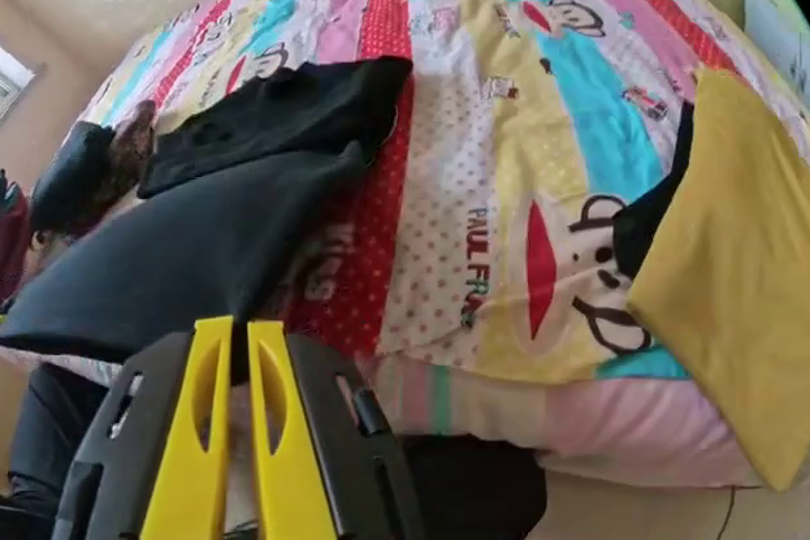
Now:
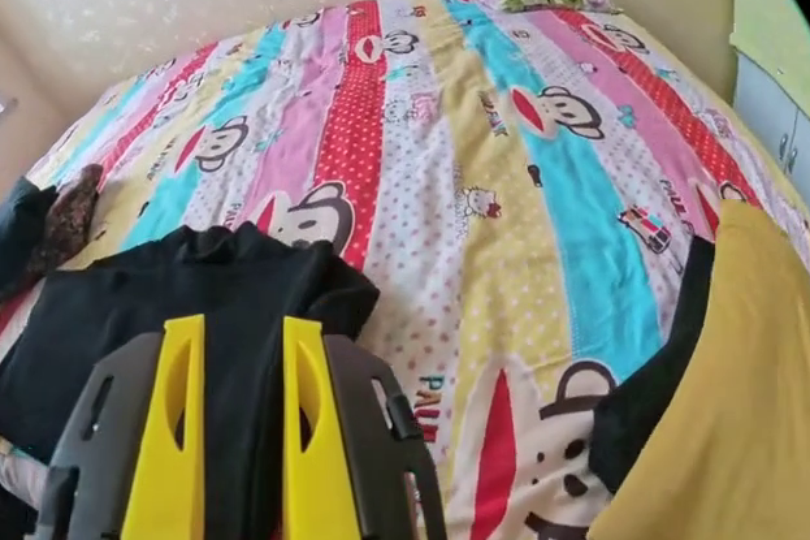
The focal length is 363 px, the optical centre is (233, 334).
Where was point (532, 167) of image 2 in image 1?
[543, 60]
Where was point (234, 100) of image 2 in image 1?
[268, 31]
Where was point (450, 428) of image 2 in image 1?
[498, 240]
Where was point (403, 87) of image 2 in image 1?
[424, 5]
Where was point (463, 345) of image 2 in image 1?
[499, 185]
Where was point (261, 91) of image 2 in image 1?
[293, 21]
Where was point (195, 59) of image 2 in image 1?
[219, 2]
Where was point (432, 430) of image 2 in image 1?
[484, 244]
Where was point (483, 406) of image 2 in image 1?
[522, 225]
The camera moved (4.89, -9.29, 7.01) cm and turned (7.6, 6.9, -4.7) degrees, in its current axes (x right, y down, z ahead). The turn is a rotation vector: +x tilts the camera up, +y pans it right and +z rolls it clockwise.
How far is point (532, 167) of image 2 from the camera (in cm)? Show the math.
Match in image 1: (543, 60)
Lens distortion: too large to triangulate
Depth ≈ 31.5 cm
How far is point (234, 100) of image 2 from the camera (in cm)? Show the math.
Match in image 1: (268, 31)
Lens distortion: too large to triangulate
Depth ≈ 71.7 cm
